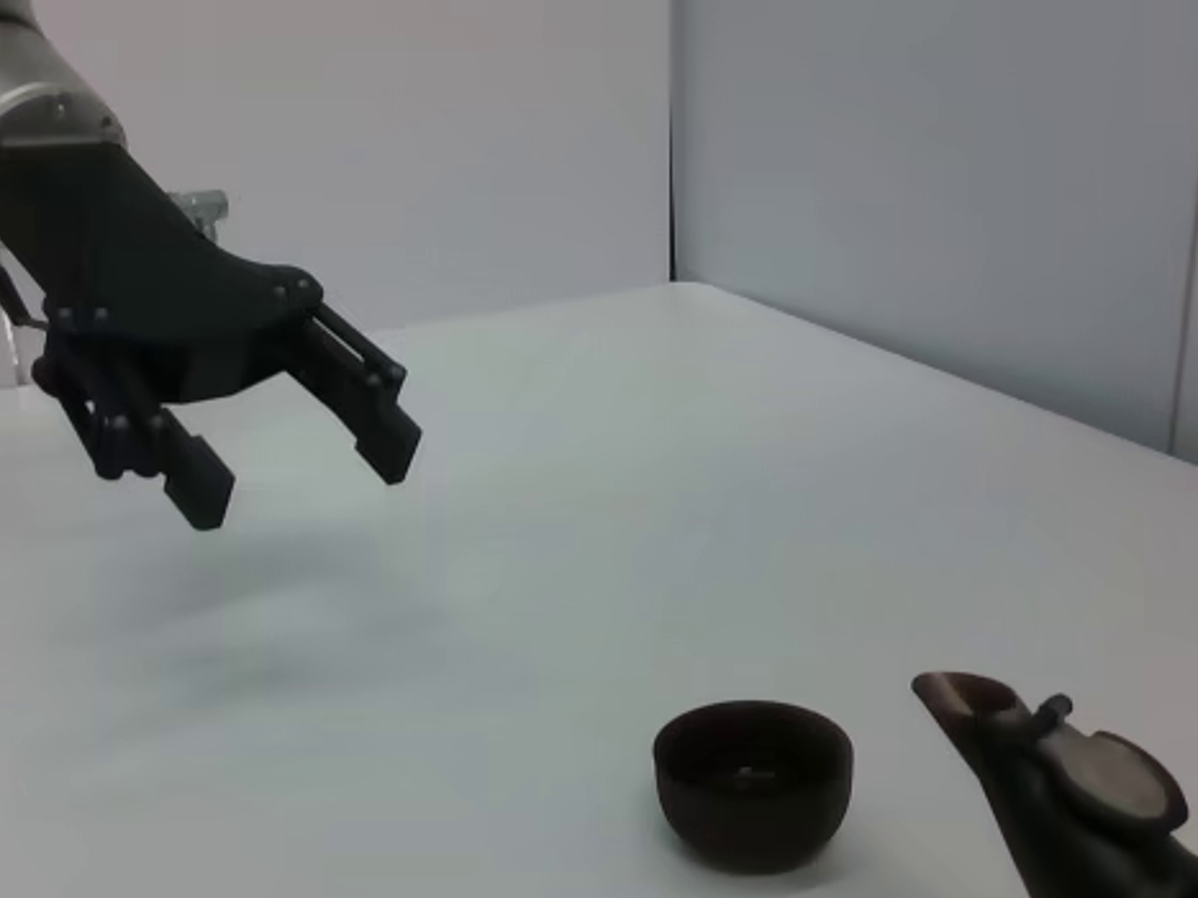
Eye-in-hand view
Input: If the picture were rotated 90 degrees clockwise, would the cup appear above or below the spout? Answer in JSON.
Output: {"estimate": "above"}
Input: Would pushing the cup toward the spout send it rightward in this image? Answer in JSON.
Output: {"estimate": "yes"}
